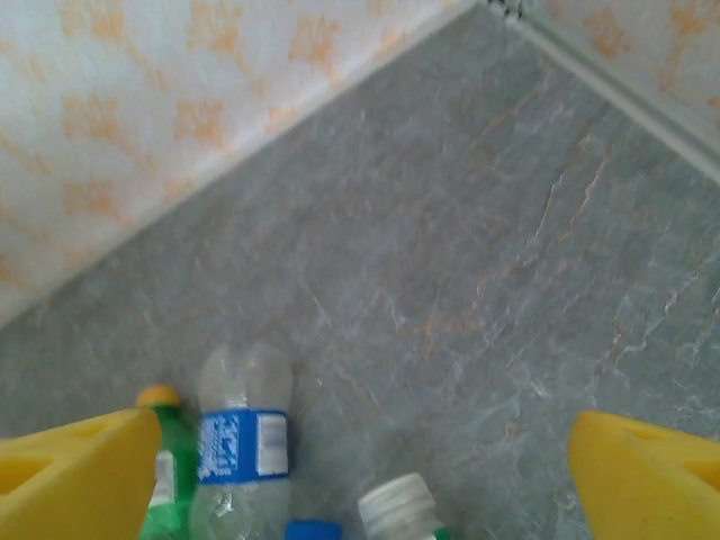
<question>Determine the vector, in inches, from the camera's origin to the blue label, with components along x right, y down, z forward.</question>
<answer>(-2.8, 4.1, 10.3)</answer>
